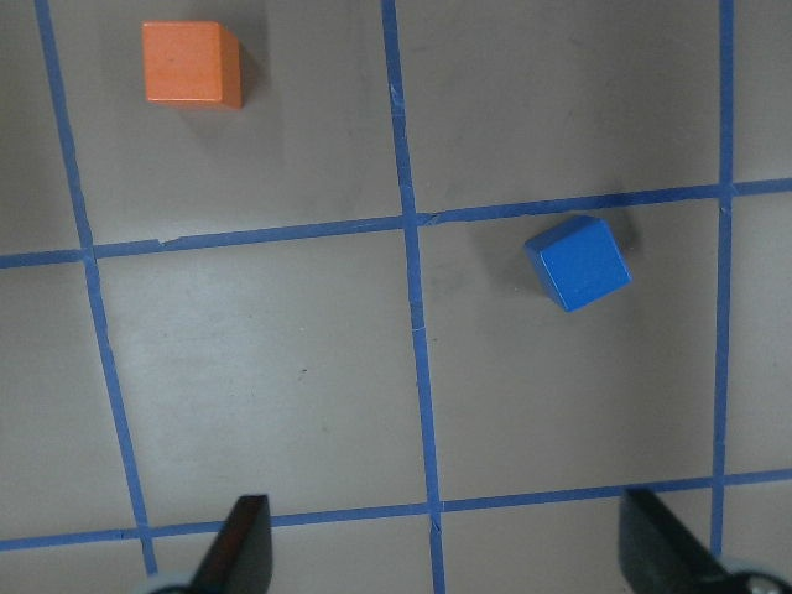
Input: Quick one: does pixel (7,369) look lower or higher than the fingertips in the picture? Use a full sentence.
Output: In the picture, pixel (7,369) appears higher than the fingertips.
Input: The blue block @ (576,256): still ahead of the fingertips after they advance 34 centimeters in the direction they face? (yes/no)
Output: no
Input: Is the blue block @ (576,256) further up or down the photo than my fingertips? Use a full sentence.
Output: The blue block @ (576,256) is further up in the photo.
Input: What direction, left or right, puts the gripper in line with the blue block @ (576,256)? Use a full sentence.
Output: In this image, the blue block @ (576,256) sits on the gripper's right.
